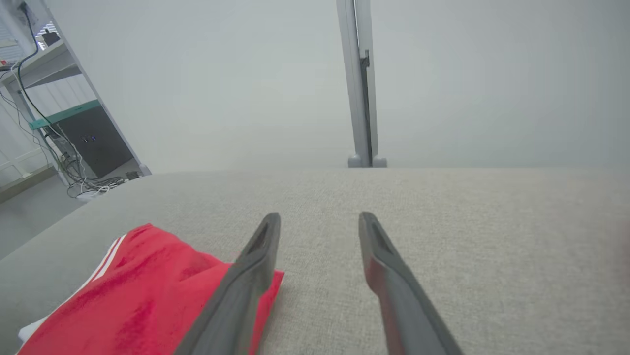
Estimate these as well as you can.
Input: Would point (566,203) be more than 100 mm from the camera in this shot? Return a boolean.
Output: True
Input: how far away is point (443,214) from the camera in this shot
In millimeters, please.
Output: 255 mm.
Input: What distance is point (538,269) from the camera at (millimeters)?
Output: 182 mm.
Input: Is point (325,30) or point (190,297) the nearer one?
Output: Point (190,297).
